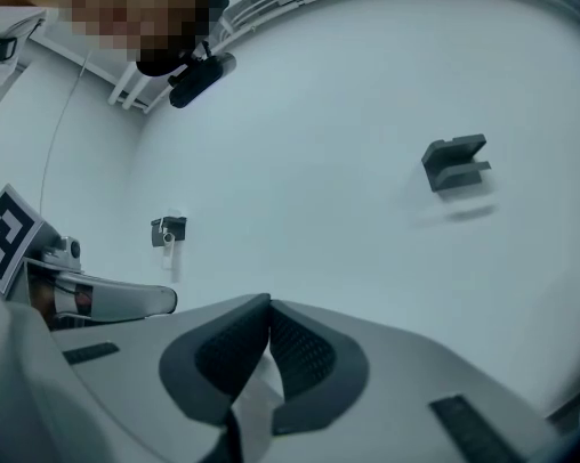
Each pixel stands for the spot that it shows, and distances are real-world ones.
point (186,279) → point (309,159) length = 715 millimetres
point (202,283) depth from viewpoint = 639 millimetres
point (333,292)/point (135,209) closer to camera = Point (333,292)
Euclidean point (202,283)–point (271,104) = 817 millimetres
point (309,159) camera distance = 524 millimetres
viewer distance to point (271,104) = 618 millimetres
